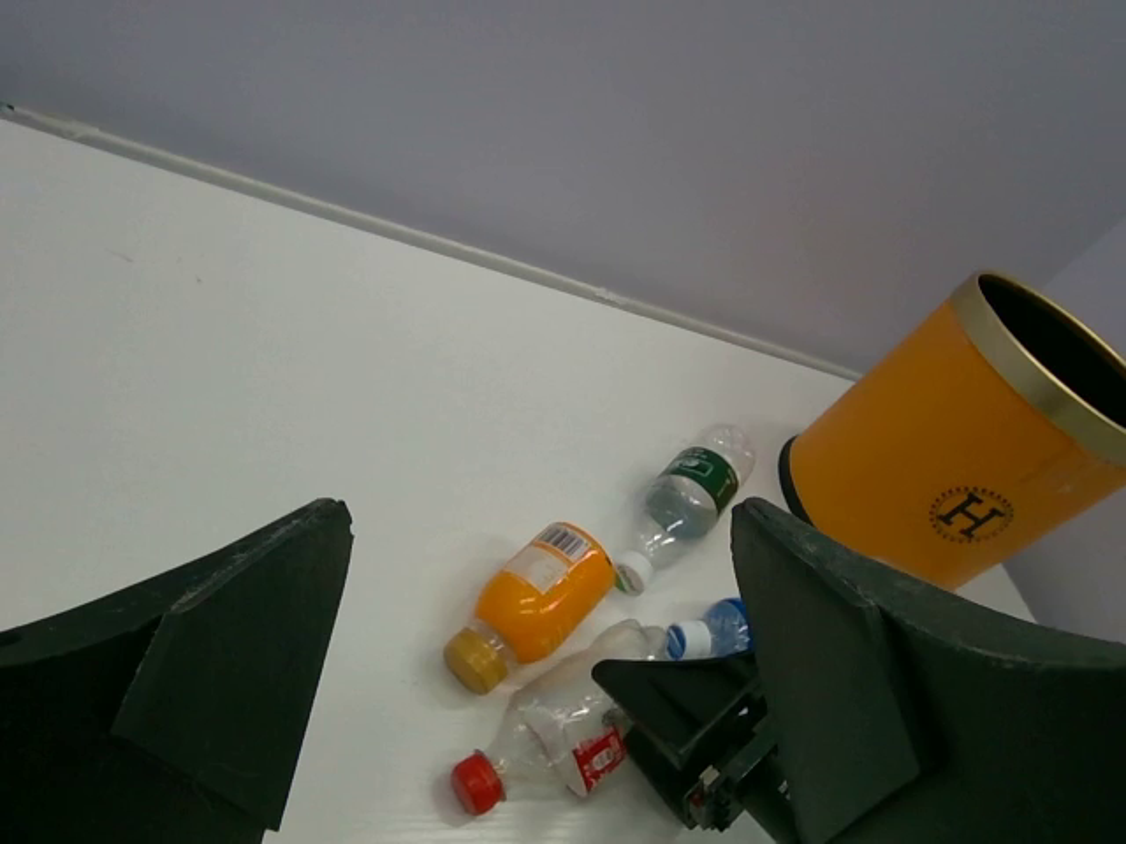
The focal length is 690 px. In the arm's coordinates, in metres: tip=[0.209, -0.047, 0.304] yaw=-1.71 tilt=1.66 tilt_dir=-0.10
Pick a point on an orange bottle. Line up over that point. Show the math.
Orange bottle: pixel (537, 598)
Spot straight below the gripper: (300, 842)
Error right in the image ≈ 0.099 m
Error up in the image ≈ 0.133 m
Image right, in the arm's axes = (cos(yaw), sin(yaw)) = (cos(-1.71), sin(-1.71)) = (-0.139, -0.990)
Image up, in the arm's axes = (-sin(yaw), cos(yaw)) = (0.990, -0.139)
Move = error right * image right + error up * image up = 0.099 * (-0.139, -0.990) + 0.133 * (0.990, -0.139) = (0.118, -0.116) m
Goal = tip + move = (0.209, -0.047) + (0.118, -0.116) = (0.327, -0.163) m
Length of the move = sqrt(0.118^2 + (-0.116)^2) = 0.165 m
Lined up to begin with (within 0.02 m)? 0.165 >= 0.02, so no
